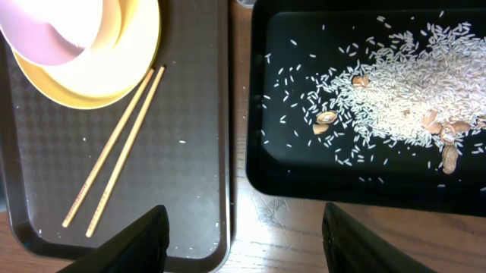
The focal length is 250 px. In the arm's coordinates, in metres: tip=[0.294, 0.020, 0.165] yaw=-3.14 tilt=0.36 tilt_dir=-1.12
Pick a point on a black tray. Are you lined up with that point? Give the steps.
Black tray: pixel (296, 171)
Going straight down, the gripper lands at: (267, 150)
Gap right in the image ≈ 0.032 m
Gap up in the image ≈ -0.022 m
Image right, in the arm's axes = (cos(yaw), sin(yaw)) = (cos(-3.14), sin(-3.14)) = (-1.000, -0.002)
Image up, in the arm's axes = (-sin(yaw), cos(yaw)) = (0.002, -1.000)
Move = gap right · image right + gap up · image up = 0.032 · (-1.000, -0.002) + (-0.022) · (0.002, -1.000) = (-0.032, 0.022) m
Goal = tip + move = (0.294, 0.020) + (-0.032, 0.022) = (0.262, 0.042) m
Length of the move = √((-0.032)² + 0.022²) = 0.039 m
Lined up (within 0.02 m)? 0.039 ≥ 0.02, so no
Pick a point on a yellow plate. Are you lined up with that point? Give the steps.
Yellow plate: pixel (85, 83)
Going straight down, the gripper lands at: (267, 150)
Gap right in the image ≈ -0.214 m
Gap up in the image ≈ 0.072 m
Image right, in the arm's axes = (cos(yaw), sin(yaw)) = (cos(-3.14), sin(-3.14)) = (-1.000, -0.002)
Image up, in the arm's axes = (-sin(yaw), cos(yaw)) = (0.002, -1.000)
Move = gap right · image right + gap up · image up = -0.214 · (-1.000, -0.002) + 0.072 · (0.002, -1.000) = (0.214, -0.072) m
Goal = tip + move = (0.294, 0.020) + (0.214, -0.072) = (0.508, -0.052) m
Length of the move = √(0.214² + (-0.072)²) = 0.226 m
Lined up (within 0.02 m)? 0.226 ≥ 0.02, so no
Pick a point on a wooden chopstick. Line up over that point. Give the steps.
Wooden chopstick: pixel (130, 107)
Going straight down, the gripper lands at: (267, 150)
Gap right in the image ≈ -0.158 m
Gap up in the image ≈ 0.045 m
Image right, in the arm's axes = (cos(yaw), sin(yaw)) = (cos(-3.14), sin(-3.14)) = (-1.000, -0.002)
Image up, in the arm's axes = (-sin(yaw), cos(yaw)) = (0.002, -1.000)
Move = gap right · image right + gap up · image up = -0.158 · (-1.000, -0.002) + 0.045 · (0.002, -1.000) = (0.158, -0.045) m
Goal = tip + move = (0.294, 0.020) + (0.158, -0.045) = (0.452, -0.025) m
Length of the move = √(0.158² + (-0.045)²) = 0.164 m
Lined up already (within 0.02 m)? 0.164 ≥ 0.02, so no
